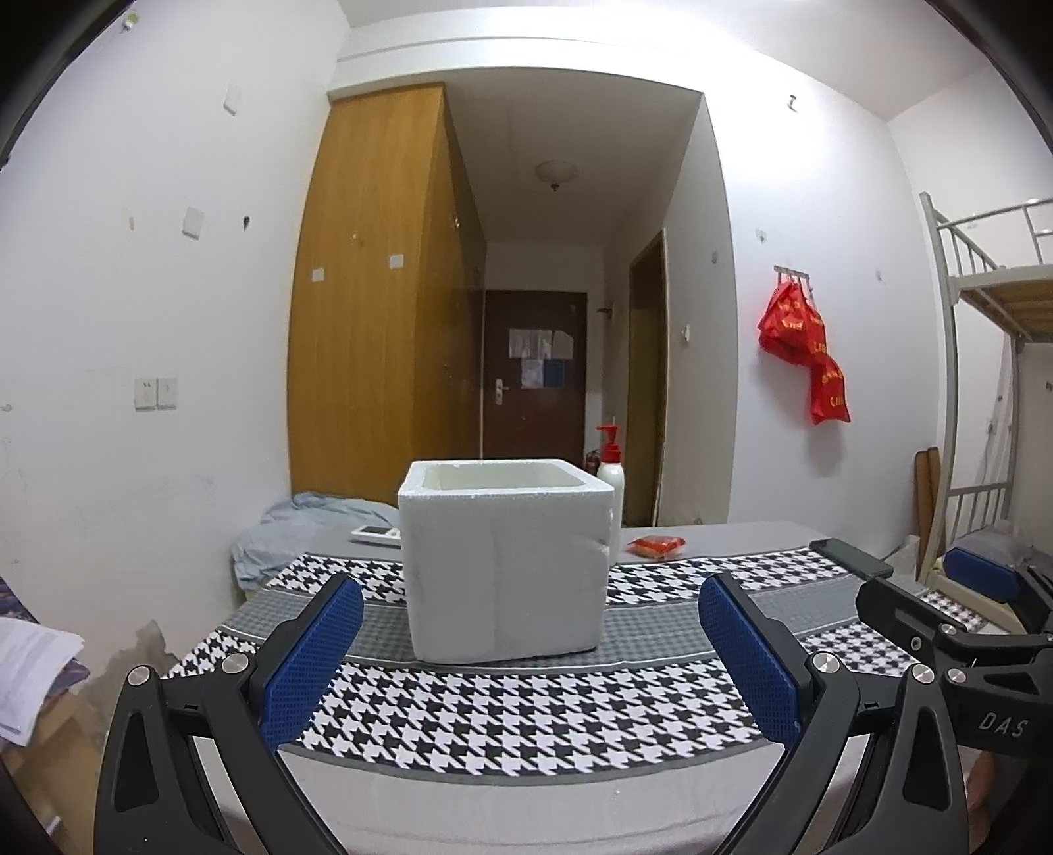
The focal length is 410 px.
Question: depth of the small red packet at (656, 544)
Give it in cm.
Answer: Around 57.8 cm.

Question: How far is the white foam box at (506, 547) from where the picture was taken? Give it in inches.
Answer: Around 12.4 in.

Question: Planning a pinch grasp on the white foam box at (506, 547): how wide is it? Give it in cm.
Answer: Around 17.1 cm.

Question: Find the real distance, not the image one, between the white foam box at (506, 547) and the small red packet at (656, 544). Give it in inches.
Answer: Around 13.4 in.

